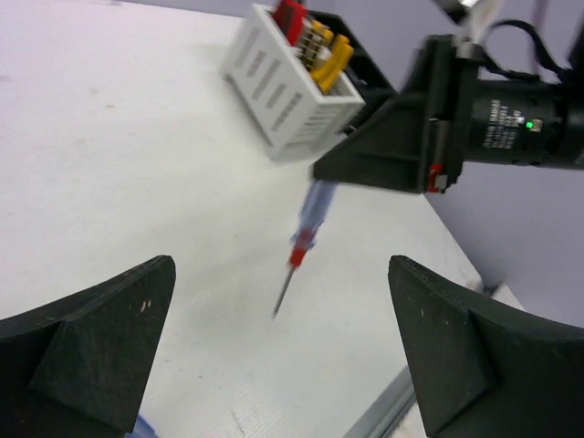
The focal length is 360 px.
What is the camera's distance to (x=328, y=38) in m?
0.48

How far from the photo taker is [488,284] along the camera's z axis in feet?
2.46

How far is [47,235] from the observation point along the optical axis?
337 mm

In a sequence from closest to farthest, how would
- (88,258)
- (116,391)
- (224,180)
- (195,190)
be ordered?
(116,391), (88,258), (195,190), (224,180)

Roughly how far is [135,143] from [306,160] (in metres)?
0.27

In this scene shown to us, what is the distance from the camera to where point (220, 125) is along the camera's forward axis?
53.5 cm

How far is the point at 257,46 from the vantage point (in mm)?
522

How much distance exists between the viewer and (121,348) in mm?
105

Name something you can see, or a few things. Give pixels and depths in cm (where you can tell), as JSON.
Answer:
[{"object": "hanging screwdriver", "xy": [306, 239]}, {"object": "white bin", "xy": [278, 91], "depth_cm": 51.3}]

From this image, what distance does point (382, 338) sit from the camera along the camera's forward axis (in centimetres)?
50.0

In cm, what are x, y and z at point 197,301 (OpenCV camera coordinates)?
(-10.4, 8.4, 38.4)

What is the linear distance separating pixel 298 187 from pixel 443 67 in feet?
1.14

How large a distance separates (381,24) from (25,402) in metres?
0.87

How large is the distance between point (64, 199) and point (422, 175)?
1.133 feet

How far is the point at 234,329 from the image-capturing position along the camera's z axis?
15.38 inches

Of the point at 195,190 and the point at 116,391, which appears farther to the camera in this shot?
the point at 195,190

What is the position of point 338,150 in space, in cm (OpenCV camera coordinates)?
(3.4, -5.6, 27.1)

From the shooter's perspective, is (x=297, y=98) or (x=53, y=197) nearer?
(x=53, y=197)
